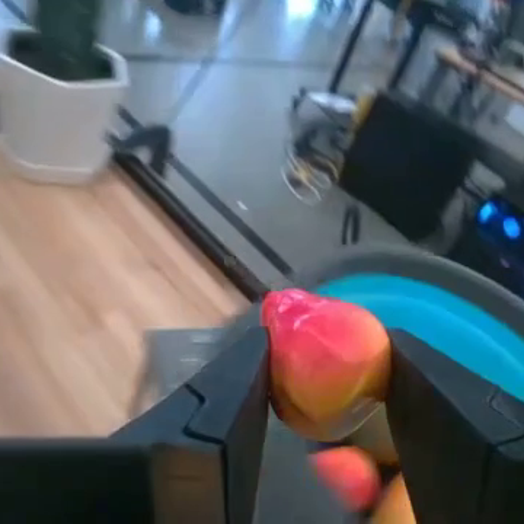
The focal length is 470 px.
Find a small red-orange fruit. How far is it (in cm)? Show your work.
Pixel: (323, 361)
Endpoints: (322, 298), (339, 438)
Size in the image = sqrt((339 - 322)^2 + (438 - 298)^2) = 141 px
Real size: about 3.0 cm
Depth = focal length * real size / size in the image = 470 * 3.0 / 141 = 10.0 cm
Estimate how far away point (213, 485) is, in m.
0.06
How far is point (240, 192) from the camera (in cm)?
230.0
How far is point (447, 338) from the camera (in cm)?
29.6
